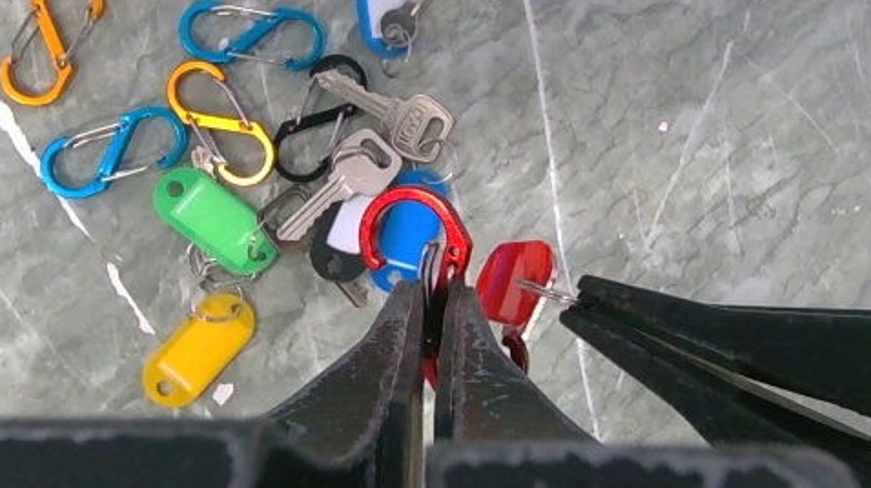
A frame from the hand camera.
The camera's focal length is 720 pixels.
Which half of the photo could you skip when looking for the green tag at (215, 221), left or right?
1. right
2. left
1
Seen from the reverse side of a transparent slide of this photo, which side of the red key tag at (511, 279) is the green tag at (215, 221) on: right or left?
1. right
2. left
1
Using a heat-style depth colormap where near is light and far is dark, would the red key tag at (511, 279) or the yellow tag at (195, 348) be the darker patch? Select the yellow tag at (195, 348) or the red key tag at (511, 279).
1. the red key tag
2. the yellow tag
2
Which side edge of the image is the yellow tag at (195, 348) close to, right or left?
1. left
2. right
1
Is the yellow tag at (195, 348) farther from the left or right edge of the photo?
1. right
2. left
1
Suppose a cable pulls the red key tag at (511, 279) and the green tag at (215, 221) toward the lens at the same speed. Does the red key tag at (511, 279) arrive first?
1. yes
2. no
1
